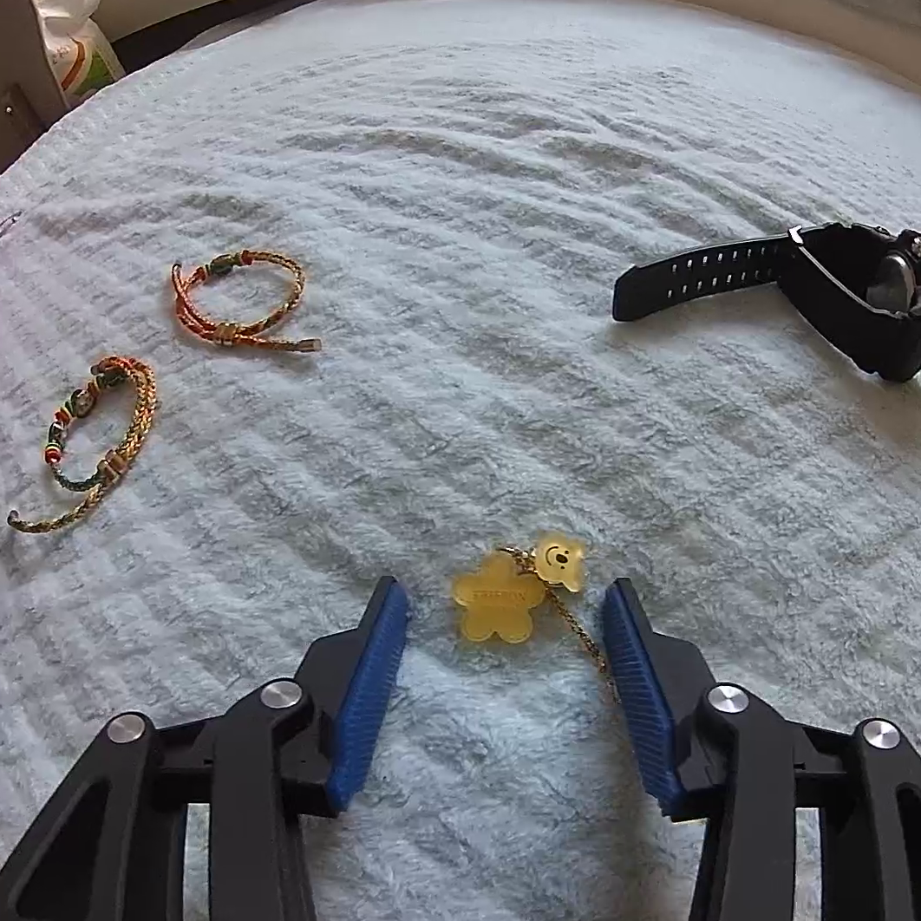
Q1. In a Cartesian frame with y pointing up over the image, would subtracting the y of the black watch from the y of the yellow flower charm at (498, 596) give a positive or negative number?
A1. Negative.

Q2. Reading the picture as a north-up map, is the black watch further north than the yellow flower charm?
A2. Yes.

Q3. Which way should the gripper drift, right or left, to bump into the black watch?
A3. Right.

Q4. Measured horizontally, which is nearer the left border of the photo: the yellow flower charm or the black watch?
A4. The yellow flower charm.

